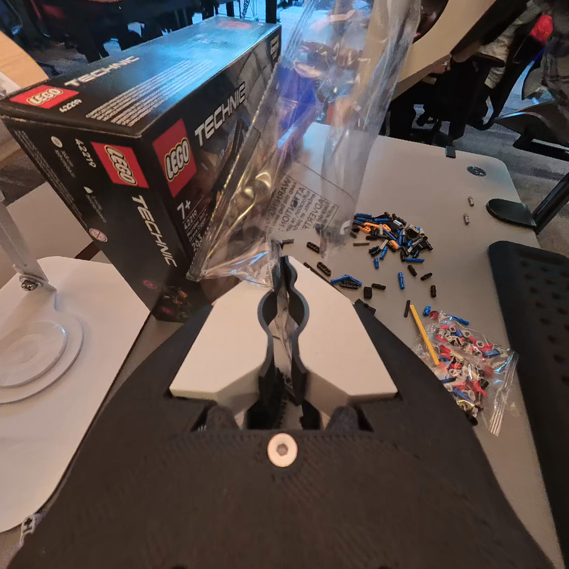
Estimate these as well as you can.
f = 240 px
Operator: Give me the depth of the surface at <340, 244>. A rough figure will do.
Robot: 0.14 metres
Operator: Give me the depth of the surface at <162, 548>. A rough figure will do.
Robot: 0.04 metres
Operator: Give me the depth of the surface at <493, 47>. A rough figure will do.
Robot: 1.23 metres
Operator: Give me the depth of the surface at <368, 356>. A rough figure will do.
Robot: 0.07 metres
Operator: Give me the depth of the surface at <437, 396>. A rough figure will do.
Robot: 0.06 metres
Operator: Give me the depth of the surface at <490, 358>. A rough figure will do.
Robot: 0.25 metres
